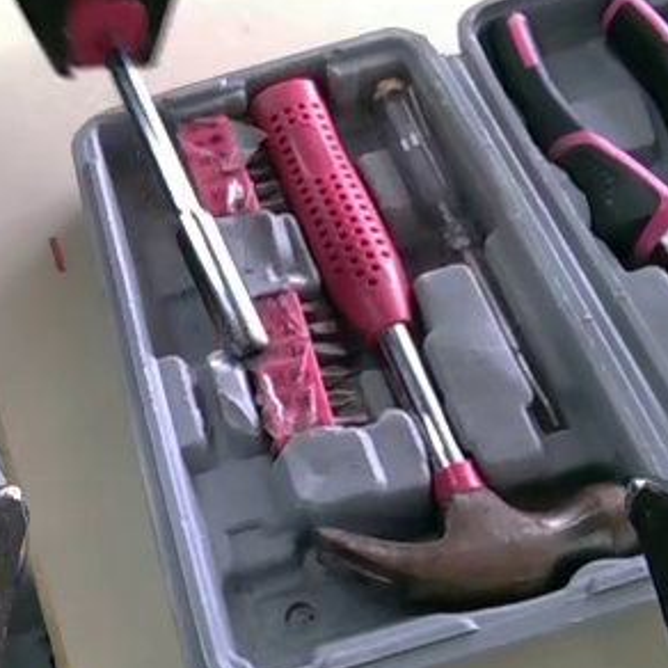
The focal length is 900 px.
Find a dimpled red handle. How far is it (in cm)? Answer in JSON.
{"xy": [358, 261], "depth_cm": 24.7}
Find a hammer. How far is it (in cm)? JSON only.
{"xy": [495, 552], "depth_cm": 20.3}
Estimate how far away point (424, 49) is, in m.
0.281
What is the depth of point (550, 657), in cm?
21.0
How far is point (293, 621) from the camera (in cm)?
21.5
